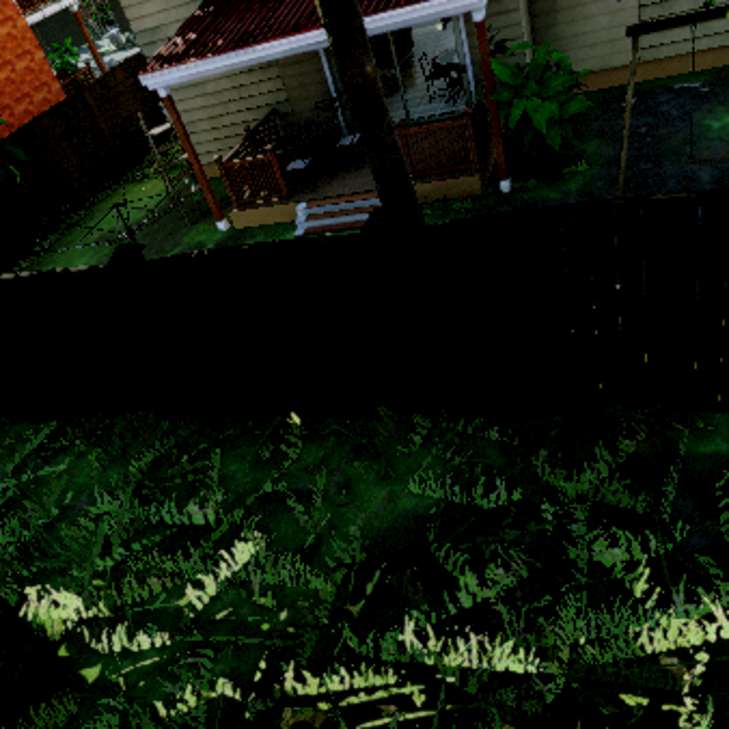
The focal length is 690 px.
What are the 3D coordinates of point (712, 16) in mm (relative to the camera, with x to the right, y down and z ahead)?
(4107, -4087, 8478)

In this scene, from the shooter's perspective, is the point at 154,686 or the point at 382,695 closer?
the point at 382,695

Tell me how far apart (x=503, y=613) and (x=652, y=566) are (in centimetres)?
131

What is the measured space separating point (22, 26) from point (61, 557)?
20912mm

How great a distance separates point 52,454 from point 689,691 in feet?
26.9

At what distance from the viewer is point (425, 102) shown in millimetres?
15645

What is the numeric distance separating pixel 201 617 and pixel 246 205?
9.10m

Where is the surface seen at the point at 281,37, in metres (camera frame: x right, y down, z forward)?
(-1.32, -5.10, 11.14)

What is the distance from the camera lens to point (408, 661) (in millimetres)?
5615

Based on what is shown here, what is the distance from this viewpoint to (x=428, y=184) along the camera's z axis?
40.2 feet

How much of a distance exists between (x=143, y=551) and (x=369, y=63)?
5704mm

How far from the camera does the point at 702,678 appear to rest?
4.93 metres

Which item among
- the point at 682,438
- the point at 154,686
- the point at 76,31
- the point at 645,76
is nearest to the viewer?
the point at 154,686

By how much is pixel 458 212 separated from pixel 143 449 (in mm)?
6527

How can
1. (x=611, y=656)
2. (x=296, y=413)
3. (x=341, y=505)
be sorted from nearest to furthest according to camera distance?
(x=611, y=656), (x=341, y=505), (x=296, y=413)

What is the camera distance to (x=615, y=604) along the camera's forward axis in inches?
208

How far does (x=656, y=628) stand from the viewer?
5.08 meters

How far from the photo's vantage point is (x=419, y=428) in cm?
772

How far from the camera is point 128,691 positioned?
239 inches

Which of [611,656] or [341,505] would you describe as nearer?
[611,656]

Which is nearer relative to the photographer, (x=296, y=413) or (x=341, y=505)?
(x=341, y=505)

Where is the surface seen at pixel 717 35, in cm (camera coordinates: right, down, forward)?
(653, -606, 1329)

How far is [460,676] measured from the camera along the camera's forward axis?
5.40m
